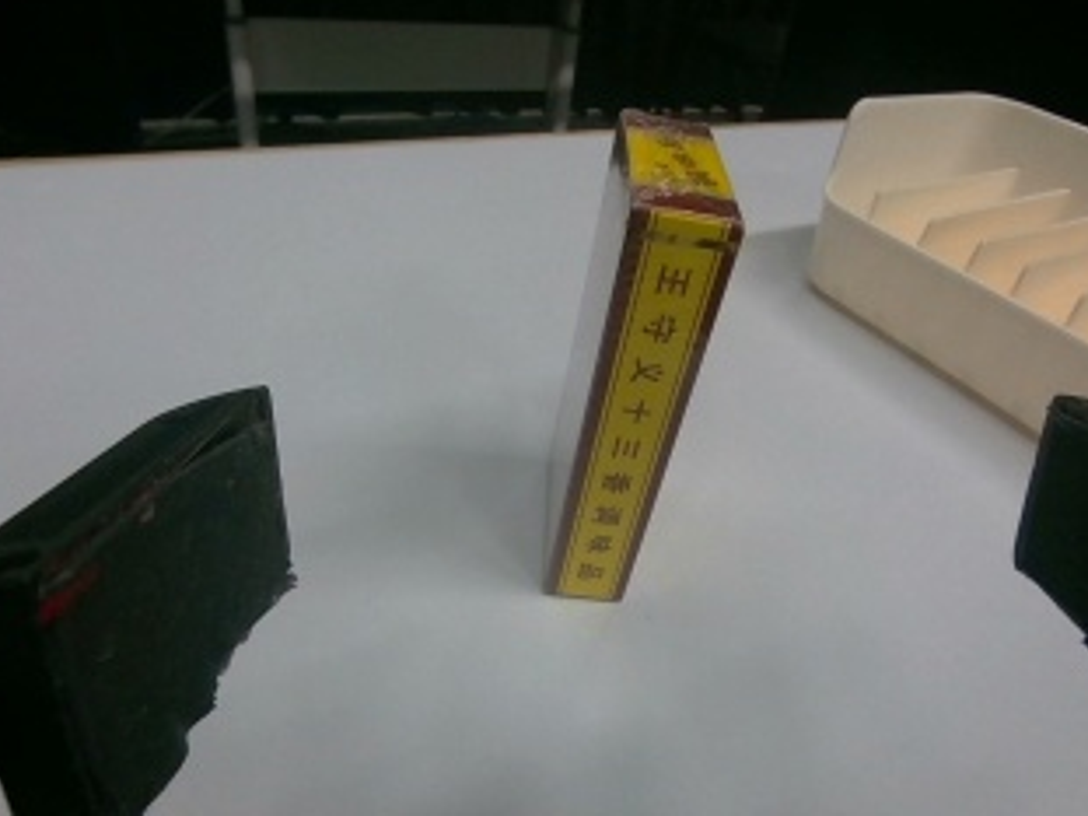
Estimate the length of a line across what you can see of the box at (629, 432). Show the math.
Physical span ≈ 13.3 cm
Edges: (597, 600), (691, 123)
Span in pixels = sqrt((691 - 597)^2 + (600 - 123)^2) = 486 px
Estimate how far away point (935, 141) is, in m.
0.416
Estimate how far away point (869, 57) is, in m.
1.316
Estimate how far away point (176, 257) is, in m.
0.335
